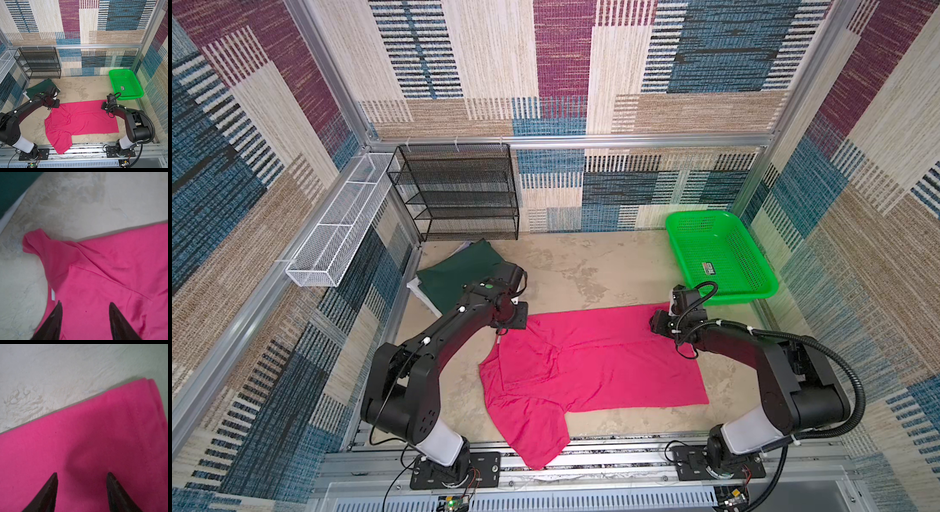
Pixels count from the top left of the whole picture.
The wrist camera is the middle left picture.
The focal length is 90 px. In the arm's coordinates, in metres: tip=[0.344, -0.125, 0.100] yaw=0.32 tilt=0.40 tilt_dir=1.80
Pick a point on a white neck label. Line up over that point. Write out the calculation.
White neck label: pixel (53, 295)
Going straight down, the gripper lands at: (83, 279)
Error right in the image ≈ -0.057 m
Error up in the image ≈ -0.029 m
Image right, in the arm's axes = (cos(yaw), sin(yaw)) = (cos(0.32), sin(0.32)) = (0.949, 0.315)
Image up, in the arm's axes = (-sin(yaw), cos(yaw)) = (-0.315, 0.949)
Move = error right × image right + error up × image up = -0.057 × (0.949, 0.315) + (-0.029) × (-0.315, 0.949) = (-0.045, -0.045) m
Goal = tip + move = (0.344, -0.125) + (-0.045, -0.045) = (0.299, -0.170) m
Distance to move = √((-0.045)² + (-0.045)²) = 0.064 m
Lined up before the move (within 0.02 m)? 0.064 ≥ 0.02, so no
